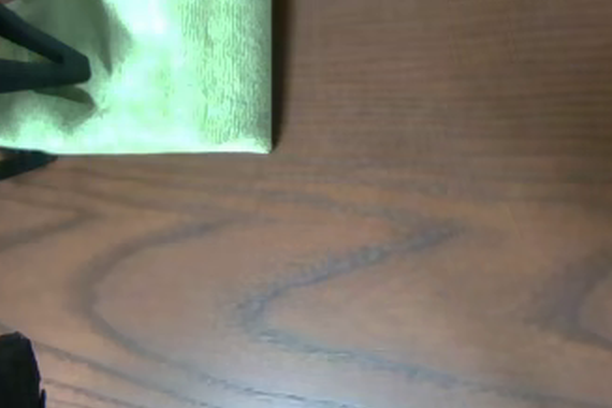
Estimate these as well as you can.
From the hand's current position, the cloth @ (160,4) is to the left.
The distance between the lens and the cloth @ (160,4) is 30 centimeters.
Per the wrist feed, pointing the jaws at the cloth @ (160,4) needs a move up.
